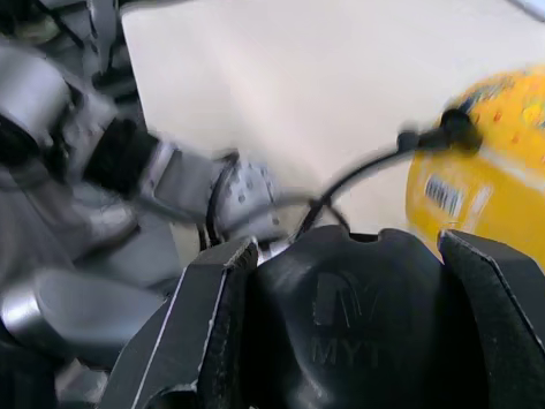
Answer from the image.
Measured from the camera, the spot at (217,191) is 342mm away.
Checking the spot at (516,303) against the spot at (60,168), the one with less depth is the spot at (516,303).
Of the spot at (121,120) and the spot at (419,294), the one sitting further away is the spot at (121,120).
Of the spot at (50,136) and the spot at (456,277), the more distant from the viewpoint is the spot at (50,136).
